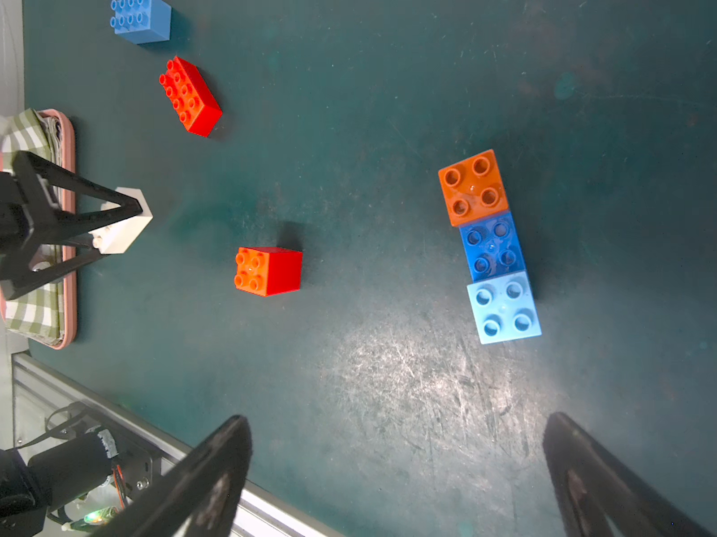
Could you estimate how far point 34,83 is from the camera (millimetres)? The depth of point 34,83 is 502 mm.
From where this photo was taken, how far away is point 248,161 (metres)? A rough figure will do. Point 248,161 sits 0.30 m from the camera.
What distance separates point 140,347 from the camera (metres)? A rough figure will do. The range from the camera to point 140,347 is 0.40 m.
